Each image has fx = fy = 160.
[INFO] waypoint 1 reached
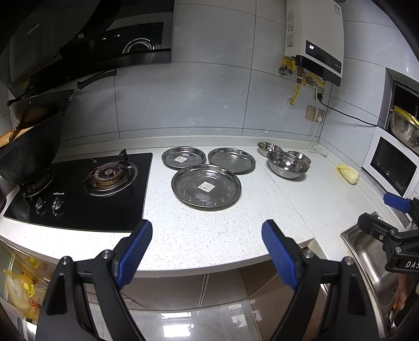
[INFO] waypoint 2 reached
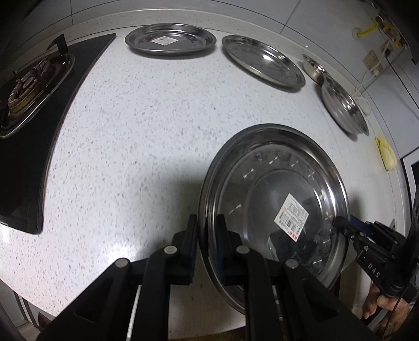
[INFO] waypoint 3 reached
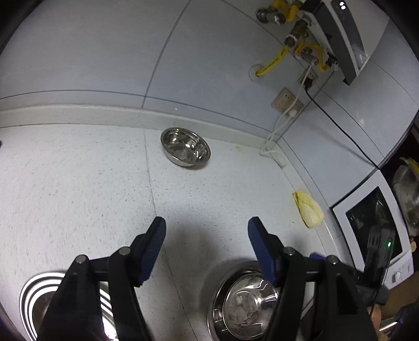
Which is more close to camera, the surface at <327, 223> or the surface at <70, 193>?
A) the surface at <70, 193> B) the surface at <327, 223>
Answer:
A)
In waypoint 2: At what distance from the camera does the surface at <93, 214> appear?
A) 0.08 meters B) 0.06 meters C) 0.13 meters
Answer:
C)
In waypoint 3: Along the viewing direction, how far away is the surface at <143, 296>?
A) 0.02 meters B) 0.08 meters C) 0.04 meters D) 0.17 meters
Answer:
D)
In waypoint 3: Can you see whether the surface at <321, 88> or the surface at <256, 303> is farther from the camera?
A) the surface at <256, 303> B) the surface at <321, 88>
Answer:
B)
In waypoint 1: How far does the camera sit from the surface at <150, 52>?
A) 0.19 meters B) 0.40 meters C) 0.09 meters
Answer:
B)
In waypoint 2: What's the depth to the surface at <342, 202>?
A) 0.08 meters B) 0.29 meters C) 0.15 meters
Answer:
C)
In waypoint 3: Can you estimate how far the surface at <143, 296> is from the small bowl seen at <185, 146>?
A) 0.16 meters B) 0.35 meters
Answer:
B)
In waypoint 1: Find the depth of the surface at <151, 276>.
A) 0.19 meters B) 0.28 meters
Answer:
B)
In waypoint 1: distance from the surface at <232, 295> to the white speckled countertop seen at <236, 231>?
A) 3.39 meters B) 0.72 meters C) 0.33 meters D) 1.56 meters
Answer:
B)
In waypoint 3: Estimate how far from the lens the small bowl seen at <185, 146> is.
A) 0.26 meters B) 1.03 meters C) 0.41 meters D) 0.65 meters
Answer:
C)
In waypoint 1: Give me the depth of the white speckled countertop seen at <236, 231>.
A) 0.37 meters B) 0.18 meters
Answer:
A)
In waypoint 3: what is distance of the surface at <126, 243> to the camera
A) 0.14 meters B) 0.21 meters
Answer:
B)
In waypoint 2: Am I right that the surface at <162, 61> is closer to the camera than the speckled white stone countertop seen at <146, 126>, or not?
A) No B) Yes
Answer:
A)
